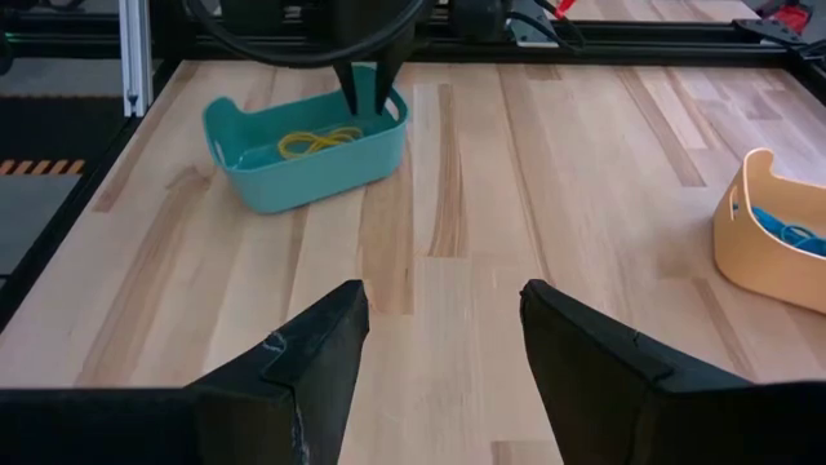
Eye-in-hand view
The blue basket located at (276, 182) is positioned to the gripper's left.
In the gripper's forward direction, the gap from the tips to the blue basket measures 204 mm.
